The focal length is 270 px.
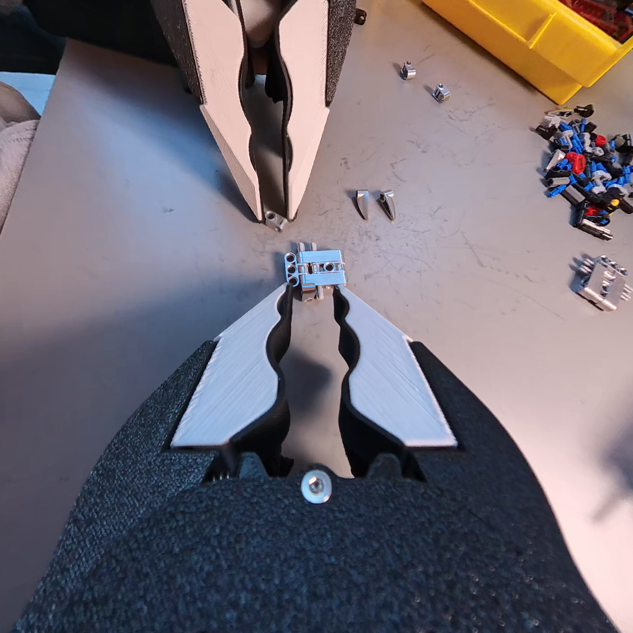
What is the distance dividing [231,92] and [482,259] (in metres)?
0.19

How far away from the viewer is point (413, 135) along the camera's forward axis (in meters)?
0.23

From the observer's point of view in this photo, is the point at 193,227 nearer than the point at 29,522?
No

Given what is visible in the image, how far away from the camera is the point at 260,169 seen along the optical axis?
19.4 centimetres

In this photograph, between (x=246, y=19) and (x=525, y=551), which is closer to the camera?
(x=525, y=551)

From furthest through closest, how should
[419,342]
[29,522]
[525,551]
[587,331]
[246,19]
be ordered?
[587,331] → [246,19] → [29,522] → [419,342] → [525,551]

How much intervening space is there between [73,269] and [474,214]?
27.6cm

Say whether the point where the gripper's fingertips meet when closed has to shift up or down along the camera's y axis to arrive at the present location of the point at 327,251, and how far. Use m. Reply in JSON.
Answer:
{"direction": "up", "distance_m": 0.028}

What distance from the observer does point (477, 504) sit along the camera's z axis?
53 millimetres

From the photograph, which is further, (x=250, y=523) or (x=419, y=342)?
(x=419, y=342)

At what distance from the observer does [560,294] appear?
19.4cm

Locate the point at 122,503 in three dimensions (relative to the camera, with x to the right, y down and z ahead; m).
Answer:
(-0.038, 0.037, 0.053)

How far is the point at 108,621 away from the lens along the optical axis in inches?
1.46

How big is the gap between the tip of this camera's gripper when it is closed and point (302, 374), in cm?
4.9

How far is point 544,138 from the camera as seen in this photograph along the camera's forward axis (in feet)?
0.80

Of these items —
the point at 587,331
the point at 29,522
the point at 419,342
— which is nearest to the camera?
the point at 419,342

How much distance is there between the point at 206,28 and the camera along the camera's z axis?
0.12m

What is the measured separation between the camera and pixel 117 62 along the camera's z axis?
0.21 meters

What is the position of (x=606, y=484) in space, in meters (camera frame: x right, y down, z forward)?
(0.171, 0.099, 0.157)

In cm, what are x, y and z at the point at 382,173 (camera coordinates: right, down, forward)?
(5.2, -11.2, 20.8)

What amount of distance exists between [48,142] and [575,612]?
30.5cm

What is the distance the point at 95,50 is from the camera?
0.21m

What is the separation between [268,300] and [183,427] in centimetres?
6.4

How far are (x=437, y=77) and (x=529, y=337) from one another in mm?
253

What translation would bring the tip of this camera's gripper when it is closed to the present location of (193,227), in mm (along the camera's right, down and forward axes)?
(-81, -44, 21)

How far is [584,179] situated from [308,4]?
25.4 cm

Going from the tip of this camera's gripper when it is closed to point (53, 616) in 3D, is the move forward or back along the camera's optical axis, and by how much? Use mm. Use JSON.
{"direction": "back", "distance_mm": 113}
